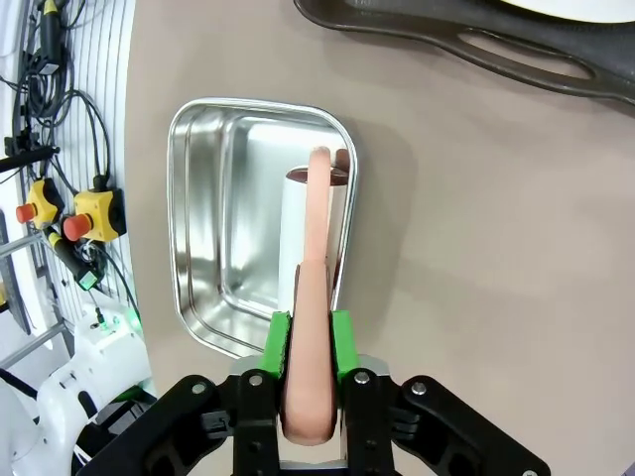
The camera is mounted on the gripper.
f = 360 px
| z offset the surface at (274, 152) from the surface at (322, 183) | 83mm |
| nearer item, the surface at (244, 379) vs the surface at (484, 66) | the surface at (244, 379) |
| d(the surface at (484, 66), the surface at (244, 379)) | 180mm |
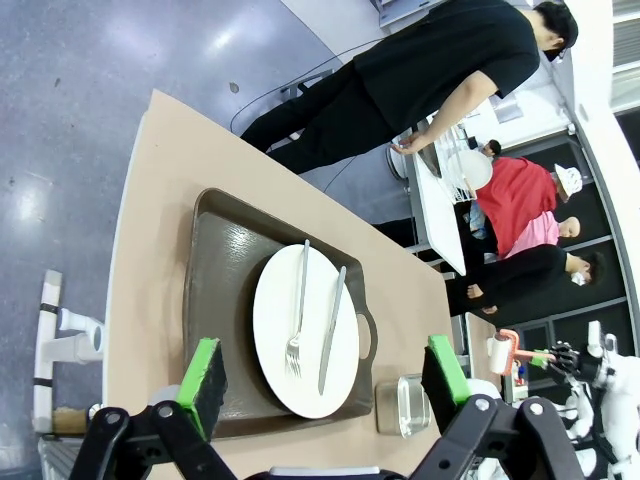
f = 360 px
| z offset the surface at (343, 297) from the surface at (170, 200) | 216mm |
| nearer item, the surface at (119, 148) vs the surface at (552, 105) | the surface at (119, 148) |
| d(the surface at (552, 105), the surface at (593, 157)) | 794mm |
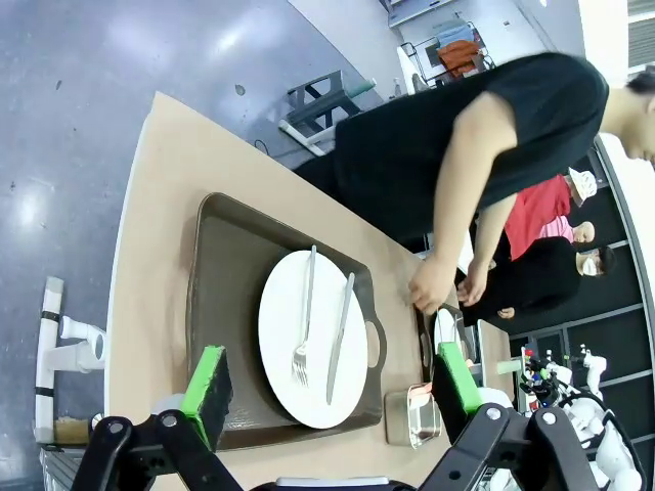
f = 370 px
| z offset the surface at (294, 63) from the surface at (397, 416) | 1869mm |
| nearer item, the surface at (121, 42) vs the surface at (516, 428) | the surface at (516, 428) |
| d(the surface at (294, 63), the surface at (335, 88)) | 675mm |
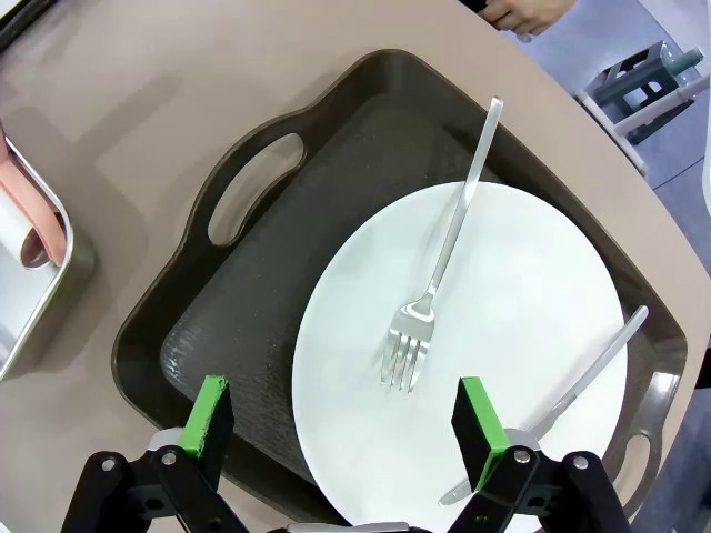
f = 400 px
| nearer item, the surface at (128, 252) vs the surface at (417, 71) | the surface at (128, 252) |
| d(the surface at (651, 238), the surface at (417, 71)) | 267mm |
